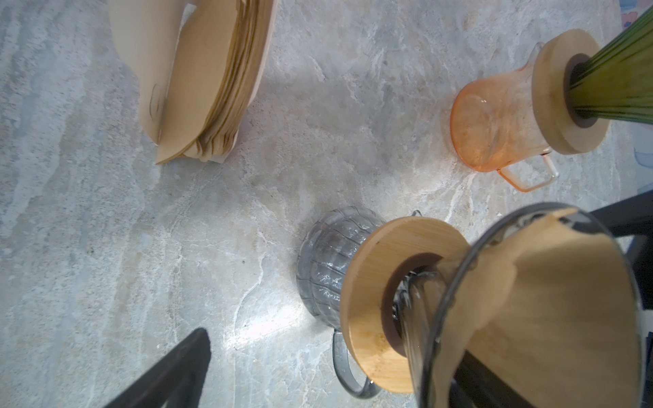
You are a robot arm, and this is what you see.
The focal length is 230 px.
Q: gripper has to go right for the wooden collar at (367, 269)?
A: Yes.
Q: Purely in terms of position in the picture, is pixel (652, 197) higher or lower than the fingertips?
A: Pixel (652, 197) is higher in the picture.
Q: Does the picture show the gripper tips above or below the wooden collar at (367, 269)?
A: In the picture, the gripper tips are below the wooden collar at (367, 269).
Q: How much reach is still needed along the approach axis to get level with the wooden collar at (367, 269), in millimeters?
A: The fingertips would come level with the wooden collar at (367, 269) after a forward move of 37 mm.
